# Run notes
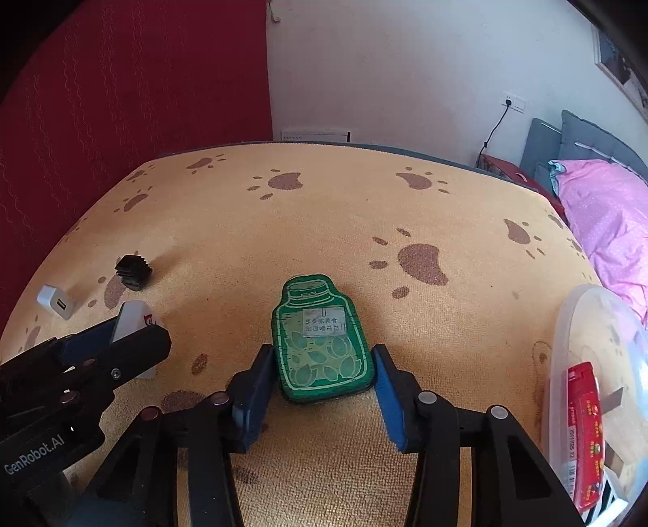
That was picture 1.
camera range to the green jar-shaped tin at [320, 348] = 11.4 cm
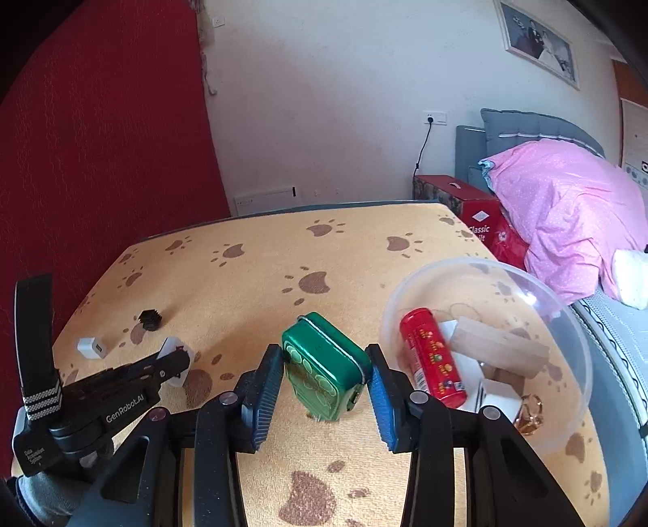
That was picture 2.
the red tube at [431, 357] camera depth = 17.2 cm
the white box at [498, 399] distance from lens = 12.5 cm
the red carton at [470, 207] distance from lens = 102.9 cm
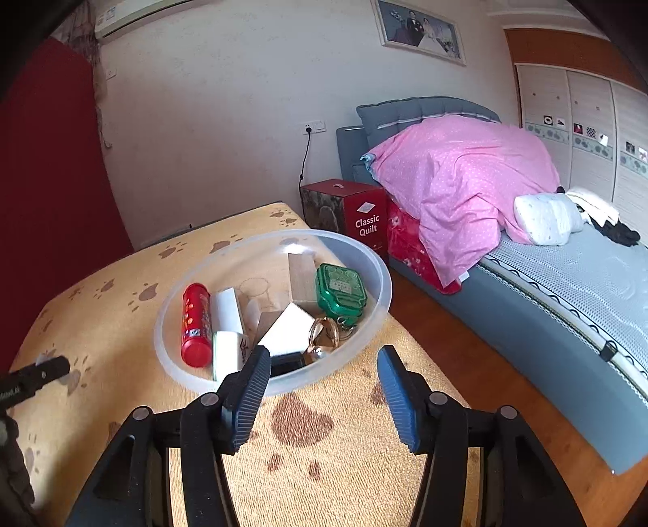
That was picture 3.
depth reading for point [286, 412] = 15.6 cm
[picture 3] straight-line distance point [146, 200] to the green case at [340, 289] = 164.6 cm
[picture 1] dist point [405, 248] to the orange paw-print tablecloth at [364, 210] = 5.6 cm
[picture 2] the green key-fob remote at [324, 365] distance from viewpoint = 10.8 cm
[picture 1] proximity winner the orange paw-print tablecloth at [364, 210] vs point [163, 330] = Point [163, 330]
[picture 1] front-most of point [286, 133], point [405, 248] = Point [405, 248]
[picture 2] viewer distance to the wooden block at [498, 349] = 16.0 cm
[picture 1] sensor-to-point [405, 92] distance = 99.2 cm
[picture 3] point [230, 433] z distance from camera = 6.3 cm
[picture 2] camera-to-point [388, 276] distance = 30.2 cm
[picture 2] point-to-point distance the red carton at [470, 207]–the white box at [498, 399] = 117.3 cm
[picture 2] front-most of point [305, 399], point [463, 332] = Point [305, 399]
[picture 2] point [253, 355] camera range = 23.0 cm
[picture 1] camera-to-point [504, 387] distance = 11.0 cm
